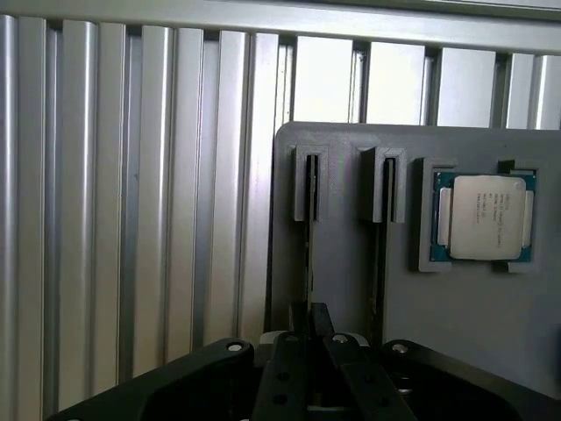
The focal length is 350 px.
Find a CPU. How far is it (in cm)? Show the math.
Pixel: (486, 216)
Edge pixels: (434, 216), (531, 218)
Span in the image = √((531 - 434)² + (218 - 216)²) = 97 px
Actual span ≈ 5.1 cm
Depth = focal length × actual span / span in the image = 350 × 5.1 / 97 = 18.4 cm
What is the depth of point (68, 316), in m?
0.183
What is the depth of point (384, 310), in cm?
17.8
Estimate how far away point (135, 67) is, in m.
0.181
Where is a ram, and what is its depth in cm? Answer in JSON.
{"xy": [308, 249], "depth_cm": 17.5}
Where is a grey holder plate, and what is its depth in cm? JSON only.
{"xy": [456, 324], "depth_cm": 18.5}
